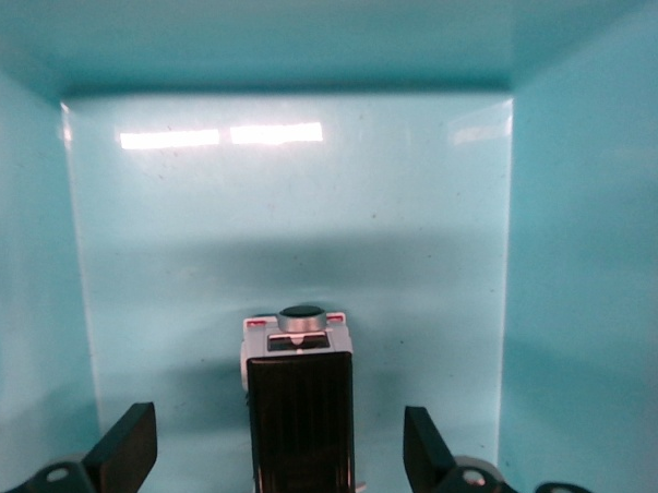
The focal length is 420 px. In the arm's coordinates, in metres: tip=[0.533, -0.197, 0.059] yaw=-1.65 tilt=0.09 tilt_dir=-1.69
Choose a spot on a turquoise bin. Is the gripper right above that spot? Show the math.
Turquoise bin: at (431, 169)
Going straight down, the gripper lands at: (282, 408)
Gap right in the picture ≈ 0.079 m
Gap up in the picture ≈ 0.100 m
Picture right, in the arm's axes = (cos(yaw), sin(yaw)) = (cos(-1.65), sin(-1.65)) = (-0.079, -0.997)
Picture up, in the arm's axes = (-sin(yaw), cos(yaw)) = (0.997, -0.079)
Move = gap right × picture right + gap up × picture up = 0.079 × (-0.079, -0.997) + 0.100 × (0.997, -0.079) = (0.093, -0.087) m
Goal = tip + move = (0.533, -0.197) + (0.093, -0.087) = (0.626, -0.284) m
Length of the move = √(0.093² + (-0.087)²) = 0.127 m
Lined up (within 0.02 m)? 0.127 ≥ 0.02, so no
